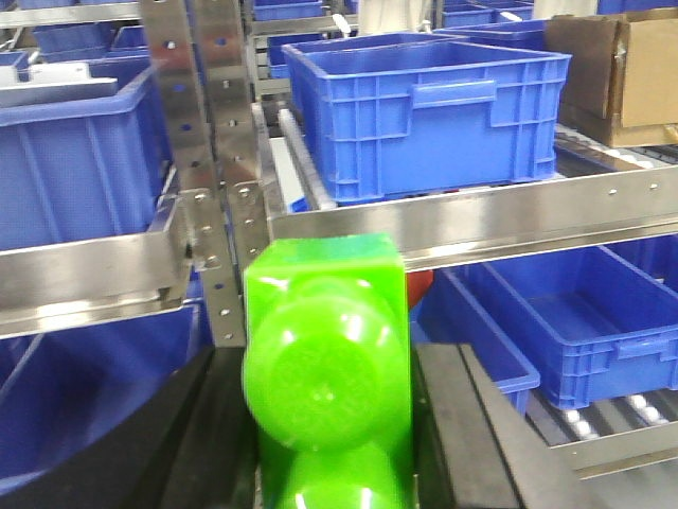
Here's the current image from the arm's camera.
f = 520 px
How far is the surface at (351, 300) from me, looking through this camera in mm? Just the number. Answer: 86
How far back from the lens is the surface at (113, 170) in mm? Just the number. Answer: 573
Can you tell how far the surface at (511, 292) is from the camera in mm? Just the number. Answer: 1130
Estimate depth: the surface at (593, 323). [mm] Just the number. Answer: 1251
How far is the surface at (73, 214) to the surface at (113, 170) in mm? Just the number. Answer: 64
